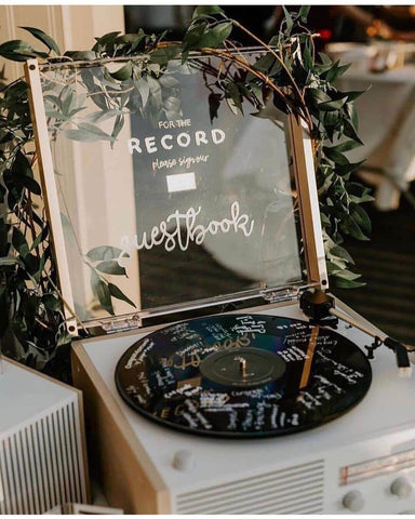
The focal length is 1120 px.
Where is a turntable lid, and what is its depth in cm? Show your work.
Pixel: (168, 188)
Opposite edges: (31, 100), (319, 281)
Apparent size = √((319 - 31)² + (281 - 100)²) = 340 px
Real size ≈ 43.4 cm
Distance from the camera = focal length × real size / apparent size = 1120 × 43.4 / 340 = 143.0 cm
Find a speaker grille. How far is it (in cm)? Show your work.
Pixel: (262, 493)
Opposite edges: (176, 505), (322, 484)
Apparent size = √((322 - 176)² + (505 - 484)²) = 148 px
Real size ≈ 15.3 cm
Distance from the camera = focal length × real size / apparent size = 1120 × 15.3 / 148 = 115.8 cm
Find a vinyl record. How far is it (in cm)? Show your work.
Pixel: (243, 376)
Opposite edges: (116, 376), (371, 374)
Apparent size = √((371 - 116)² + (376 - 374)²) = 255 px
Real size ≈ 29.3 cm
Distance from the camera = focal length × real size / apparent size = 1120 × 29.3 / 255 = 128.7 cm
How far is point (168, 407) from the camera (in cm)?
123.3
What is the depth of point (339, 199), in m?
1.54
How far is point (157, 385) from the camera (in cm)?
127.7
